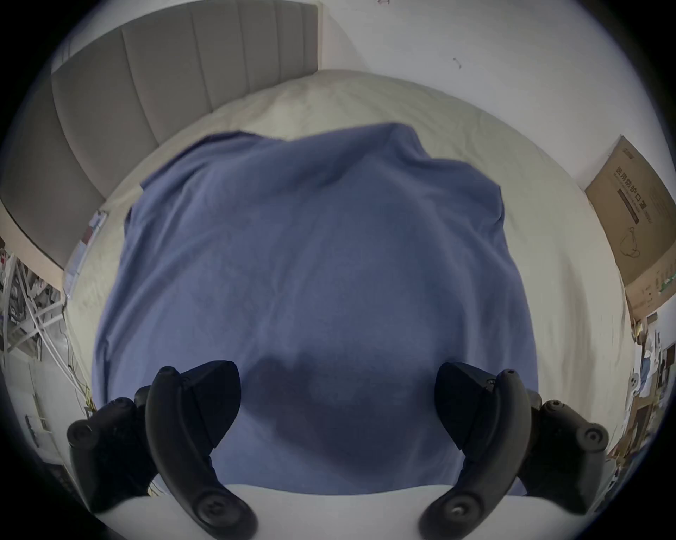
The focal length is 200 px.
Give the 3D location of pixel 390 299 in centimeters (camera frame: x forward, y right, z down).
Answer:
(12.9, 3.5, 1.9)

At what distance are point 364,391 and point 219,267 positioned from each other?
0.437ft

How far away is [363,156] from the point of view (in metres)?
0.171

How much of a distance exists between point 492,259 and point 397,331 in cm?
10.7

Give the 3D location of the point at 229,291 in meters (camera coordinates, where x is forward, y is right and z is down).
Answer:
(0.128, -0.077, 0.015)

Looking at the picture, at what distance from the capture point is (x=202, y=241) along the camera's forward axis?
14.3 centimetres

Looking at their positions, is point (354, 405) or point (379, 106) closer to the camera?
point (354, 405)

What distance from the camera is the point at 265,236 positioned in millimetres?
147

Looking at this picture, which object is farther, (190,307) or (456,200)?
(456,200)

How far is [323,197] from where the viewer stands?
6.43 inches

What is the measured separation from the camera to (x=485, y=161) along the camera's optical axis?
24.0cm

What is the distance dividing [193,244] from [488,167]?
40.1cm

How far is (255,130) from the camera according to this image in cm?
24.3

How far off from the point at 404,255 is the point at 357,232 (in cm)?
3.9

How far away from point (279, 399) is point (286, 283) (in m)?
0.075

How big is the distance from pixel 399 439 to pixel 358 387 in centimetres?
4.4

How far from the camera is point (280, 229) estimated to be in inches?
5.90

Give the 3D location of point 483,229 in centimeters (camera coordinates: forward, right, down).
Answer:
(15.1, 13.4, -3.8)

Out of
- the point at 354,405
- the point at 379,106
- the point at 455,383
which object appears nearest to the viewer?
the point at 455,383

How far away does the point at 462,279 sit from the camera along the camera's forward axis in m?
0.131

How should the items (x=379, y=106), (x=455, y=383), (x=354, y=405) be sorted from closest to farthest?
1. (x=455, y=383)
2. (x=354, y=405)
3. (x=379, y=106)

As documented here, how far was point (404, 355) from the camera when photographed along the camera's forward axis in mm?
112

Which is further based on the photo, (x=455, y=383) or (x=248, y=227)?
(x=248, y=227)
